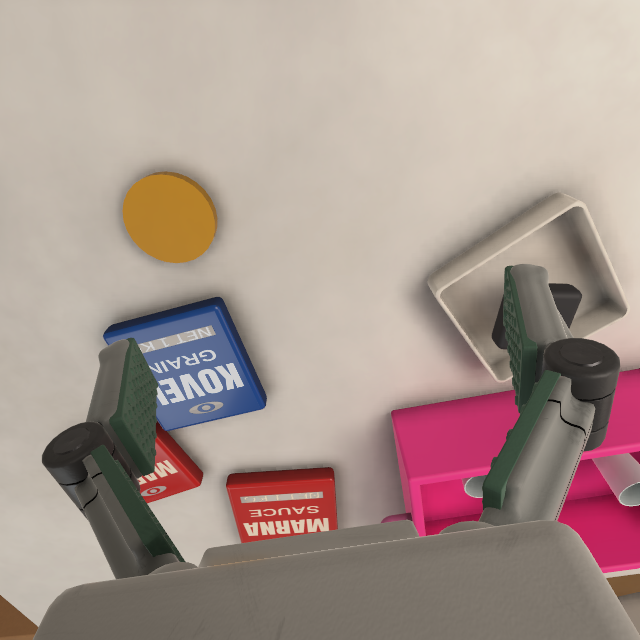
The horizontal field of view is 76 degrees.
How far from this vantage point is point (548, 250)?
0.498 m

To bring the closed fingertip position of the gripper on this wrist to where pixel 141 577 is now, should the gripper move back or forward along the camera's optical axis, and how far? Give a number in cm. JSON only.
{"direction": "back", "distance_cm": 9.8}

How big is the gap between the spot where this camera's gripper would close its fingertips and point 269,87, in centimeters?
34.4

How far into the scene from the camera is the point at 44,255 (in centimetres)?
48.8

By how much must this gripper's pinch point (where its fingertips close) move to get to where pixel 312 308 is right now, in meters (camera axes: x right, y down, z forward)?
(-0.009, -0.019, 0.377)

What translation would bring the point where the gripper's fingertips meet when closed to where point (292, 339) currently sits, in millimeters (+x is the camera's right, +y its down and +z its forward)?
(-37, 23, 401)

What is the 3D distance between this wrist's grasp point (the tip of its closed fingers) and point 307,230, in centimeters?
34.2

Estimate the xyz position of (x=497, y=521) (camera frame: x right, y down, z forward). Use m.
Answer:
(0.033, 0.038, 0.077)

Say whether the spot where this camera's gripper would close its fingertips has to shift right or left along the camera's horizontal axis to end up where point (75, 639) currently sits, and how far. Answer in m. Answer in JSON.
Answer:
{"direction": "left", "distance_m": 0.032}

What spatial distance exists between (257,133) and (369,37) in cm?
13.9

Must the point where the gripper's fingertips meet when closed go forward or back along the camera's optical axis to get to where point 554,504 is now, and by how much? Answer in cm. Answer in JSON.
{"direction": "back", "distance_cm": 8.0}

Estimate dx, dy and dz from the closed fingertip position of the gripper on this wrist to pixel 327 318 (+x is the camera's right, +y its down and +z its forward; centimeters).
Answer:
(1.0, -0.5, 38.6)

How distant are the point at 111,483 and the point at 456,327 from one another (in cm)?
46.5

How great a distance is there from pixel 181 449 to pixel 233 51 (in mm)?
547

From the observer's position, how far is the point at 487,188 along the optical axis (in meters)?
0.463

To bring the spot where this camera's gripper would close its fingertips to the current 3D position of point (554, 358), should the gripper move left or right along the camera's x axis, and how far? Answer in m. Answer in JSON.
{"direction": "right", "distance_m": 0.057}

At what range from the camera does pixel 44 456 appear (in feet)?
0.350

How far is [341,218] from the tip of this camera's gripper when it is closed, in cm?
34.1

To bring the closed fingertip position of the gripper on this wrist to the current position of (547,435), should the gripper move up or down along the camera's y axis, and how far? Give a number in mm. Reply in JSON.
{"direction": "down", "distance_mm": 20}

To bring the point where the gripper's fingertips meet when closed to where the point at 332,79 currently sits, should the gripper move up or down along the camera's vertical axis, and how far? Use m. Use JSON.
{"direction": "up", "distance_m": 0.240}
